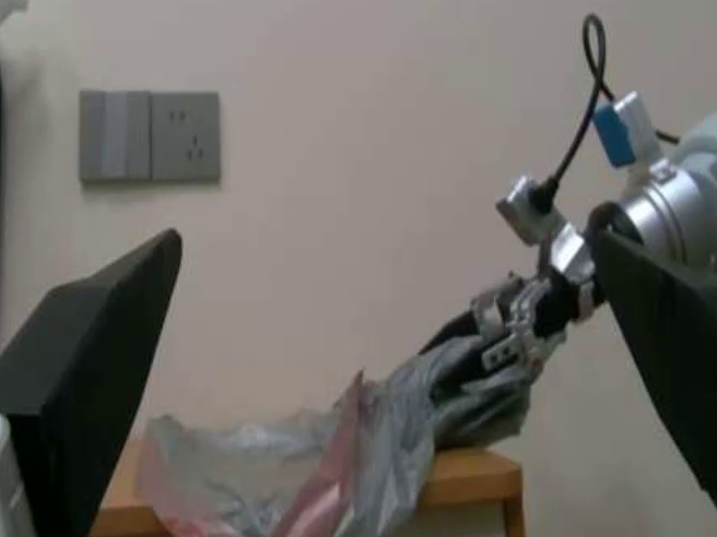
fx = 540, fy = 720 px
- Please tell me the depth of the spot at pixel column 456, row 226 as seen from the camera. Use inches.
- Around 29.8 in
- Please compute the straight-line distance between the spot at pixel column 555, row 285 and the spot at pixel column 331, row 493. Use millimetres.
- Around 246 mm
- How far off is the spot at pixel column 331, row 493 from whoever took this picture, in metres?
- Around 0.275 m
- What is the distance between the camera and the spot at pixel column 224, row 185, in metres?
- Around 0.700 m
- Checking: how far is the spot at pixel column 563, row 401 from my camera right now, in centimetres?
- Around 76.2 cm
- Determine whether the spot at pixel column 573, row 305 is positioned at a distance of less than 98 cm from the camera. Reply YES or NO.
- YES
